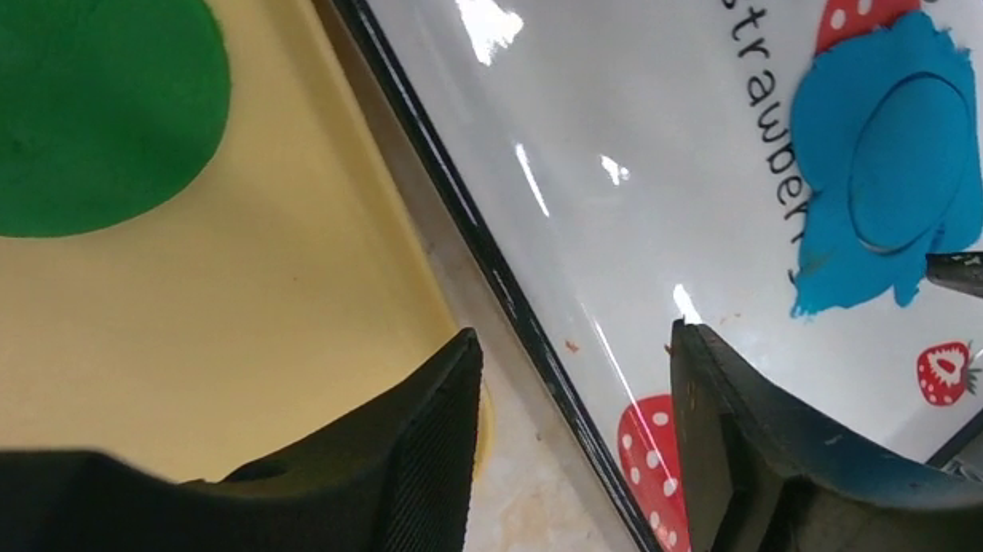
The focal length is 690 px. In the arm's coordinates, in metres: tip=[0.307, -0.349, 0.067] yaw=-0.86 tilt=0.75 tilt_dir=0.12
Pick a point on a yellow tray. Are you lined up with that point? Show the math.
Yellow tray: pixel (173, 339)
Spot straight below the gripper: (517, 290)
Offset right in the image ≈ -0.080 m
Offset up in the image ≈ -0.002 m
Image right, in the arm's axes = (cos(yaw), sin(yaw)) = (cos(-0.86), sin(-0.86)) = (0.652, -0.758)
Image up, in the arm's axes = (-sin(yaw), cos(yaw)) = (0.758, 0.652)
Move = offset right · image right + offset up · image up = -0.080 · (0.652, -0.758) + (-0.002) · (0.758, 0.652) = (-0.054, 0.059) m
Target = tip + move = (0.307, -0.349) + (-0.054, 0.059) = (0.253, -0.290) m
Length of the move = √((-0.054)² + 0.059²) = 0.080 m
Lined up (within 0.02 m)? 0.080 ≥ 0.02, so no
